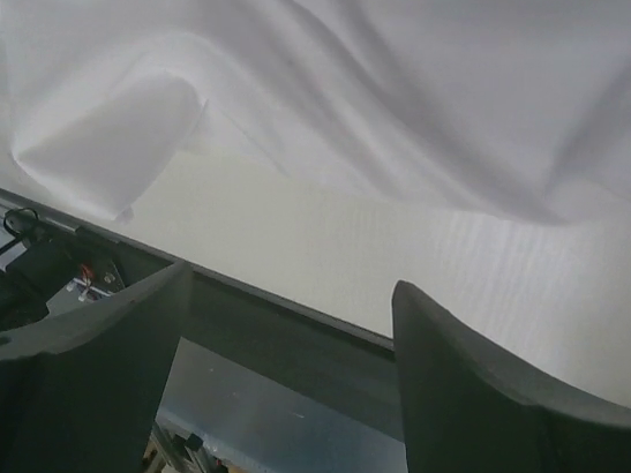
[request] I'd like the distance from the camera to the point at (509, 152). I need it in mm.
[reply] approximately 219 mm
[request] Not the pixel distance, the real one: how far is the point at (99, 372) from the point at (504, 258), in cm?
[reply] approximately 24.0 cm
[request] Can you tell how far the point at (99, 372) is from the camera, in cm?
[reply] approximately 8.6 cm
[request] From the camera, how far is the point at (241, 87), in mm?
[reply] approximately 245 mm
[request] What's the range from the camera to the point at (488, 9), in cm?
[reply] approximately 18.0 cm
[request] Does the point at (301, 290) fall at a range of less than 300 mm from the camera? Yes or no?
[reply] no
